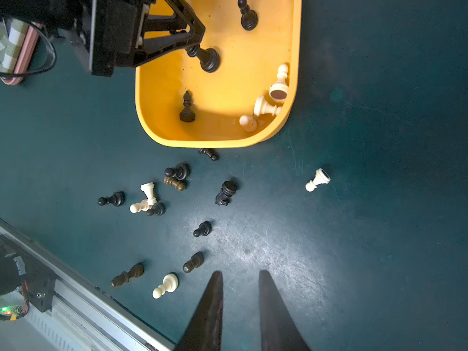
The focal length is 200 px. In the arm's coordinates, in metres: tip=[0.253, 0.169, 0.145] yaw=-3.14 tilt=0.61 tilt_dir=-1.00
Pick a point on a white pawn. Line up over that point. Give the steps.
White pawn: at (169, 285)
Going straight down, the gripper lands at: (277, 226)
Gap right in the image ≈ -0.141 m
Gap up in the image ≈ -0.084 m
Image right, in the arm's axes = (cos(yaw), sin(yaw)) = (cos(-3.14), sin(-3.14)) = (-1.000, -0.002)
Image up, in the arm's axes = (-sin(yaw), cos(yaw)) = (0.002, -1.000)
Move = gap right * image right + gap up * image up = -0.141 * (-1.000, -0.002) + (-0.084) * (0.002, -1.000) = (0.141, 0.084) m
New position = tip + move = (0.253, 0.169) + (0.141, 0.084) = (0.394, 0.253) m
Distance to move = sqrt(0.141^2 + 0.084^2) = 0.164 m
Already lined up (within 0.02 m)? 0.164 >= 0.02, so no
